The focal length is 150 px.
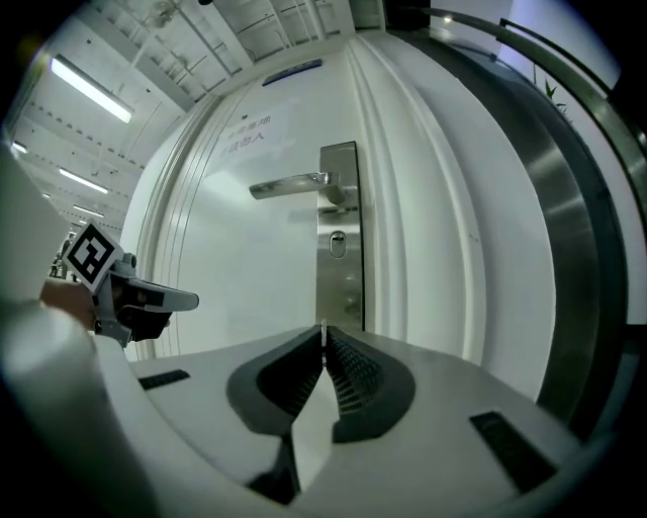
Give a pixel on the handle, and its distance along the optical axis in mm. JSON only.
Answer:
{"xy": [293, 185], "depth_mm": 192}

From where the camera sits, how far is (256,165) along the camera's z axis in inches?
12.68

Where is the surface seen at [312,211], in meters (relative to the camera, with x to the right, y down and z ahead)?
(-0.022, -0.073, 0.254)

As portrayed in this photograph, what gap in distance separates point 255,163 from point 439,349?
0.489 m

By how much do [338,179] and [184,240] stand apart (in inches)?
18.71

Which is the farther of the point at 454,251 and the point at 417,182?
the point at 417,182

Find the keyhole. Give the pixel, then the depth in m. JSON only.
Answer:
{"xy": [336, 241], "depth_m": 0.225}

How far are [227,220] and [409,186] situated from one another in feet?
1.185

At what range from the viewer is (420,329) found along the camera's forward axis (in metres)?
0.149

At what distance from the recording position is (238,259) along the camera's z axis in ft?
0.922

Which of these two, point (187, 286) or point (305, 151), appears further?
point (187, 286)

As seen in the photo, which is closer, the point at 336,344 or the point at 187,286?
the point at 336,344

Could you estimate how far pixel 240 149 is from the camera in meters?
0.364

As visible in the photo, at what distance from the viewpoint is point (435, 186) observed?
0.524ft

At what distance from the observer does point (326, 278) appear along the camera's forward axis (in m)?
0.221

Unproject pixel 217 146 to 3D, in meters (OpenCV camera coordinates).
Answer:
(-0.396, -0.401, 0.422)

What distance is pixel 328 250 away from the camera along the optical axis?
0.227 metres

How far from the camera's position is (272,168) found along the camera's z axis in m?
0.303

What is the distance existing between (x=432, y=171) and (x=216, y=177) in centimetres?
52.0
